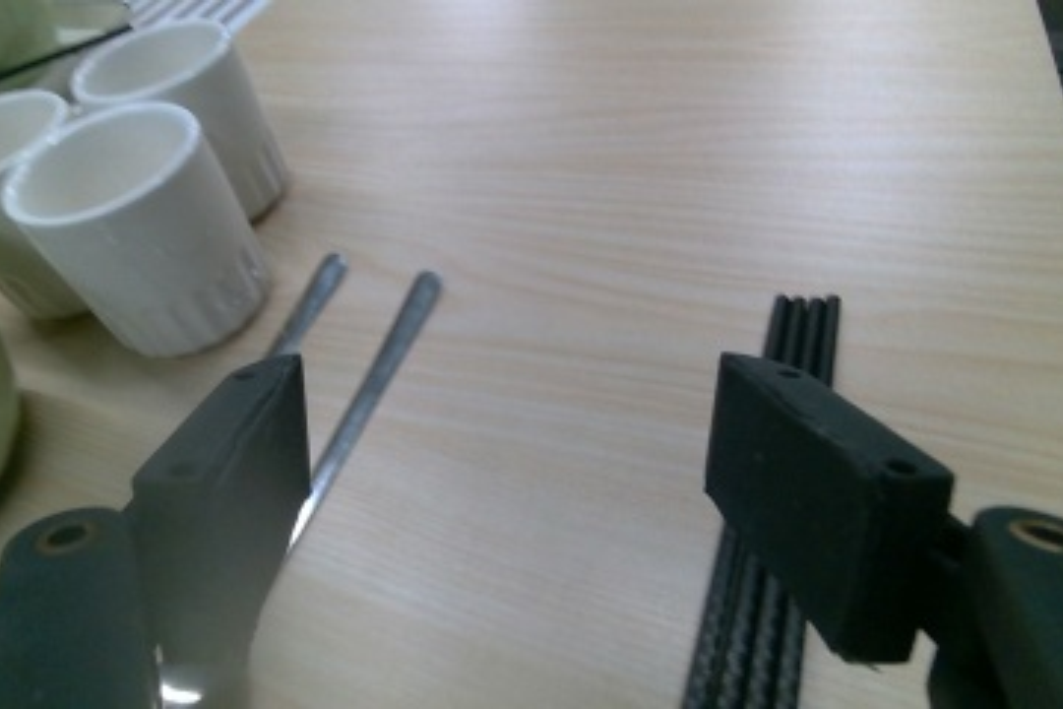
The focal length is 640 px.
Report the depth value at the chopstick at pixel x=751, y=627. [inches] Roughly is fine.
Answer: I'd say 6 in.
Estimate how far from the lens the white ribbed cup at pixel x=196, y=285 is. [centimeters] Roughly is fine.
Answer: About 21 cm.
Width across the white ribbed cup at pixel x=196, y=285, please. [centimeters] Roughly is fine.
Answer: It measures about 6 cm.
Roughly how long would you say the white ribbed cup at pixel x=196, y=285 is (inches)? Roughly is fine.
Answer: Estimated 3 in.
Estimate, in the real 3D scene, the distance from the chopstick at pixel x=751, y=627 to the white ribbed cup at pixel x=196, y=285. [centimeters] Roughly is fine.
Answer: It comes to 19 cm.
